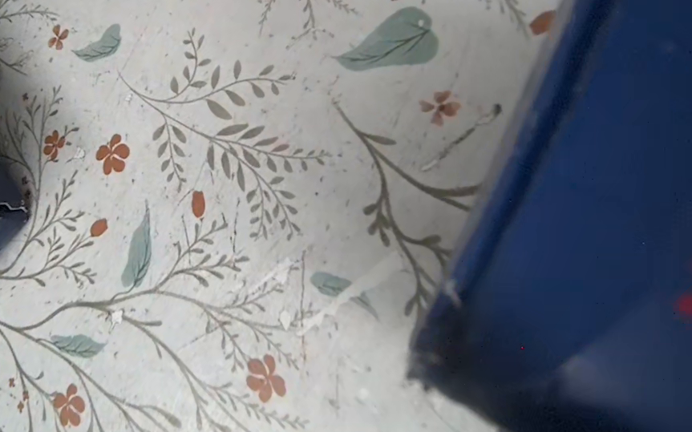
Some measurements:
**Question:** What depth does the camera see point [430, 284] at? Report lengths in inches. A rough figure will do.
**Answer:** 7

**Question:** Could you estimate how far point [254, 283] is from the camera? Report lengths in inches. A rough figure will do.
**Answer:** 8

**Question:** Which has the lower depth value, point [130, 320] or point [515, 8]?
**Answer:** point [515, 8]

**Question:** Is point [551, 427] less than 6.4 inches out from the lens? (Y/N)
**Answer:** Y.

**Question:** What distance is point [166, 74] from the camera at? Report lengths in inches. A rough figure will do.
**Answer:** 8

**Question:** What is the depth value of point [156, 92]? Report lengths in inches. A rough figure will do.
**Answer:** 8

